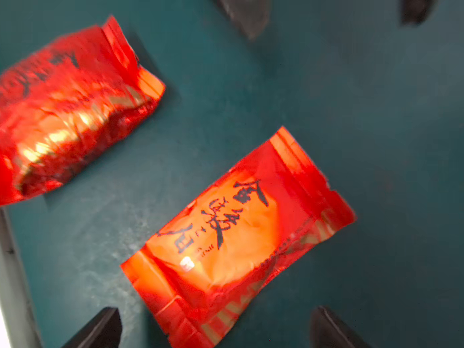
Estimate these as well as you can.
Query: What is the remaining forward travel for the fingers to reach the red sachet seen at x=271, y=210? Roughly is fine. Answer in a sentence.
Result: For the fingertips to be even with the red sachet seen at x=271, y=210, the arm must advance 3 cm.
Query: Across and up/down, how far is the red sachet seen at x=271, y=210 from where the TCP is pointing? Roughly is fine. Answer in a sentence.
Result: For a straight-on approach to the red sachet seen at x=271, y=210, shift the end effector 3 cm to the right and 3 cm up.
